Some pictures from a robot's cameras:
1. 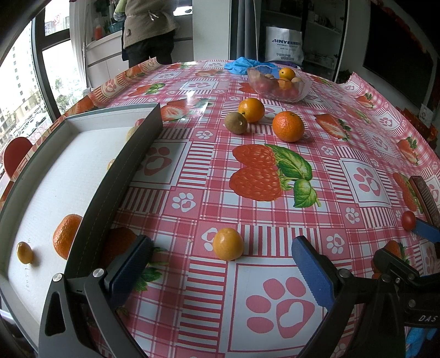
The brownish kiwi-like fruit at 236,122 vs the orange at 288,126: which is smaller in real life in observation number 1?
brownish kiwi-like fruit
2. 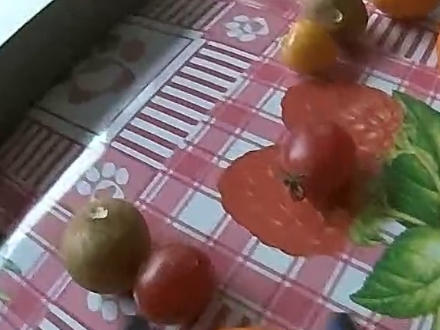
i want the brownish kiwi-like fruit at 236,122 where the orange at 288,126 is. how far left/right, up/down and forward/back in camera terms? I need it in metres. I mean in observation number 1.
right 0.057, then down 0.005, then back 0.010
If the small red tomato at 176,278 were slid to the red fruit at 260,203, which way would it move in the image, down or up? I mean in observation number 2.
up
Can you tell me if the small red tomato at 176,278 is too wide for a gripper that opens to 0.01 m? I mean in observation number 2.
Yes
